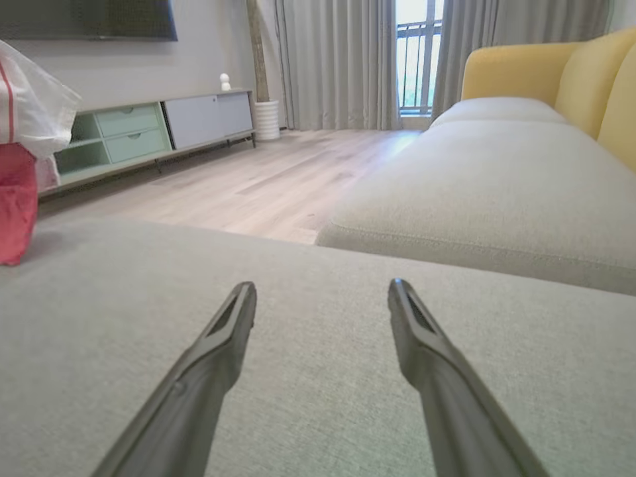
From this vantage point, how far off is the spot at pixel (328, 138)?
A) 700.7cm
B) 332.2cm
B
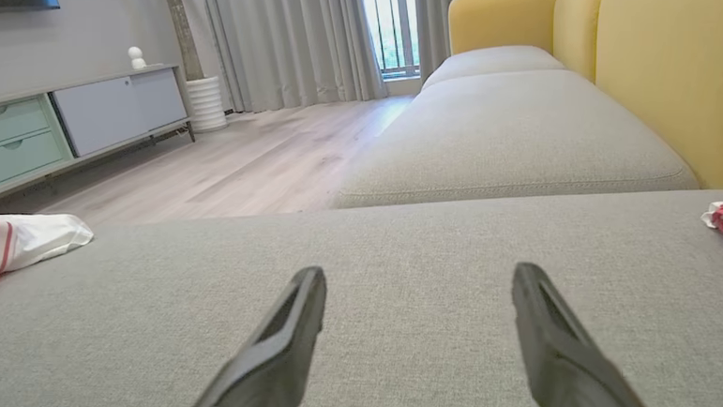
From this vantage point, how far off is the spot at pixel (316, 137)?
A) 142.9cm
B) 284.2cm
B
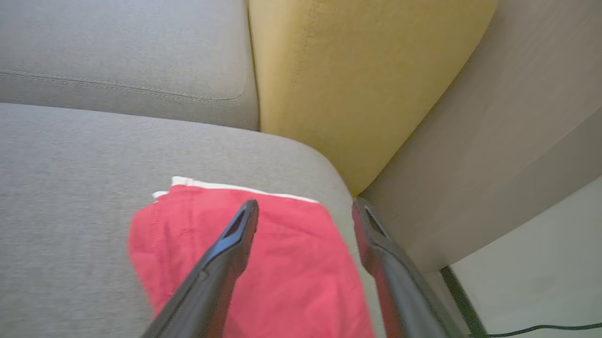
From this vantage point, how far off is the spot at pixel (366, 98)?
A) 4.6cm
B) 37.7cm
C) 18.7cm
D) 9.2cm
B
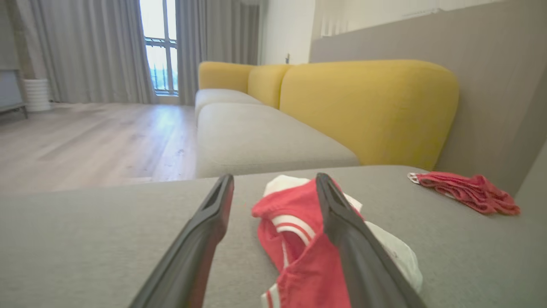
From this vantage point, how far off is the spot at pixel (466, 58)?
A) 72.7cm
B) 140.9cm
A
